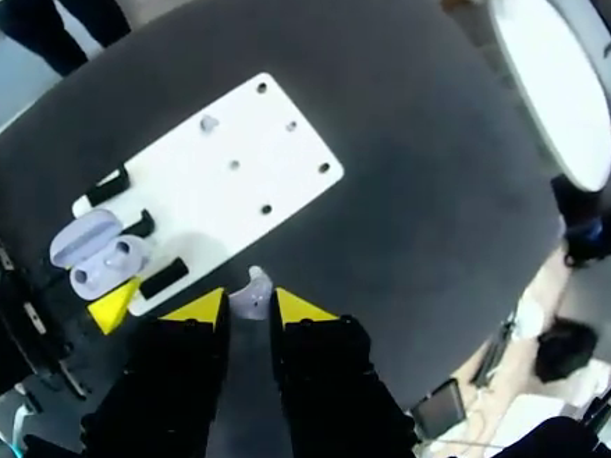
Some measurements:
the spot at pixel (174,53) depth from viewpoint = 30.7 centimeters.
the spot at pixel (92,286) observed depth = 13.2 centimeters.
depth of the spot at pixel (496,224) = 37.8 centimeters.
the spot at pixel (88,230) observed depth = 12.0 centimeters.
